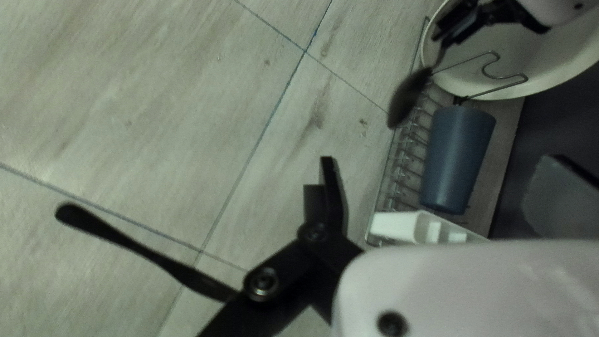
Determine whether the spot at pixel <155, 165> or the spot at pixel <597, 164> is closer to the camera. The spot at pixel <155, 165>
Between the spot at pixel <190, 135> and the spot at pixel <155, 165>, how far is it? 2.1 inches
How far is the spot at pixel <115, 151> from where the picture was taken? 14.4 inches
